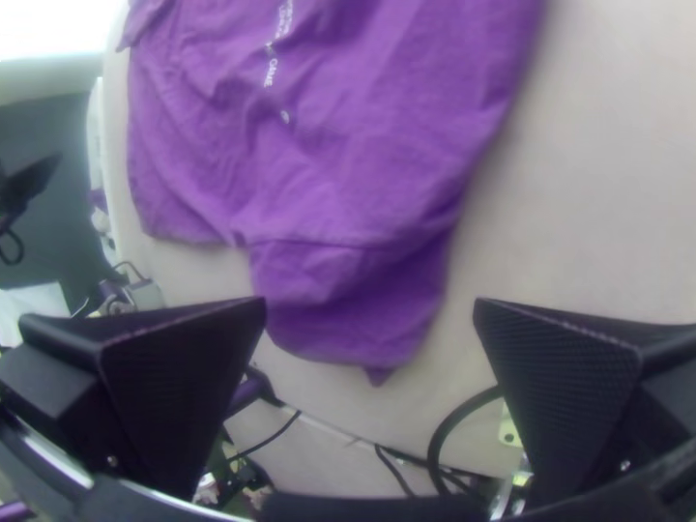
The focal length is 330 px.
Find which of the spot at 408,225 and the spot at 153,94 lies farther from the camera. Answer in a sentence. Given the spot at 408,225 and the spot at 153,94, the farther one from the lens is the spot at 153,94.
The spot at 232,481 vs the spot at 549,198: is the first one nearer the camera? No
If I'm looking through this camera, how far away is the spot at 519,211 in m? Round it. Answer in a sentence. The spot at 519,211 is at a depth of 0.15 m.
